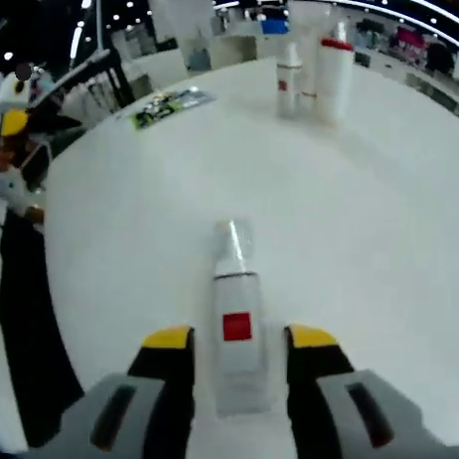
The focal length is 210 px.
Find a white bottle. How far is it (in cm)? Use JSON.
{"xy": [237, 328], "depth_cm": 9.6}
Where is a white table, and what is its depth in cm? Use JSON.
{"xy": [398, 229], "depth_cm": 15.2}
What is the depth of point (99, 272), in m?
0.16
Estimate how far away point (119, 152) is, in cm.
26.6
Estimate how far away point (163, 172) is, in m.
0.22
